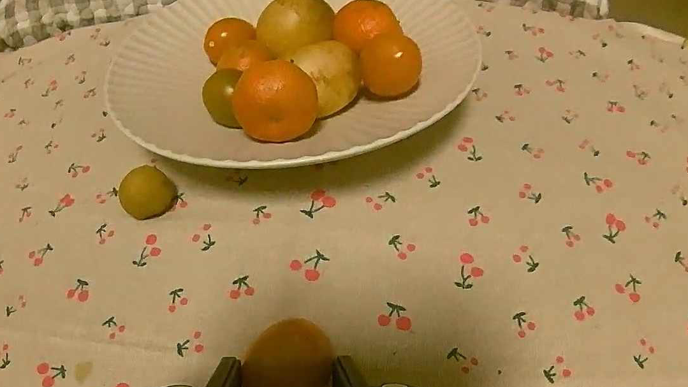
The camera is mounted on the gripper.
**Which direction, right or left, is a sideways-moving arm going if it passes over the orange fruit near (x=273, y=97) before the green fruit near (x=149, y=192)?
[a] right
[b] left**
b

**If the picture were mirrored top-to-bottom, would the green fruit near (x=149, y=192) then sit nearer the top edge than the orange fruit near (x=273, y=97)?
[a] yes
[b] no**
a

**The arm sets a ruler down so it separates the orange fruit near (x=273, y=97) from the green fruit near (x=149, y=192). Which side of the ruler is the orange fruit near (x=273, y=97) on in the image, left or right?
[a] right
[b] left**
a

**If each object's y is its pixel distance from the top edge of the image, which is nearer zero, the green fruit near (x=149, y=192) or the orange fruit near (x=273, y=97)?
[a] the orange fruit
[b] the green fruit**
a

